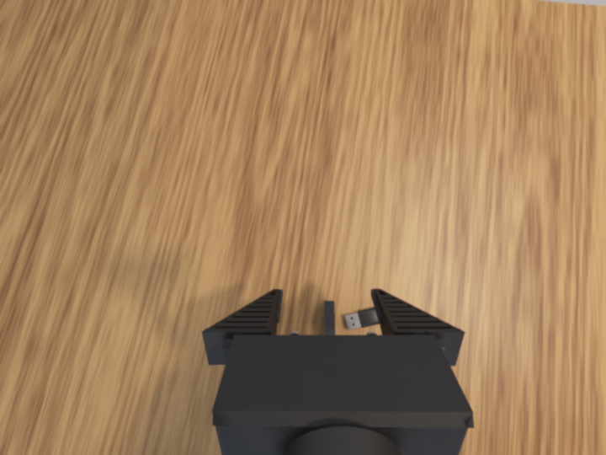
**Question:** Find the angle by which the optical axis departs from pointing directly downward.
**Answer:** approx. 12 degrees

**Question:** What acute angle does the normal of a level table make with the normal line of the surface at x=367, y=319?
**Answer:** approx. 2 degrees

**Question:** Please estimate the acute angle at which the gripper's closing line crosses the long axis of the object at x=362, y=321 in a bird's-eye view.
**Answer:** approx. 12 degrees

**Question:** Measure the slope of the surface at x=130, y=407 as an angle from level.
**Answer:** approx. 0 degrees

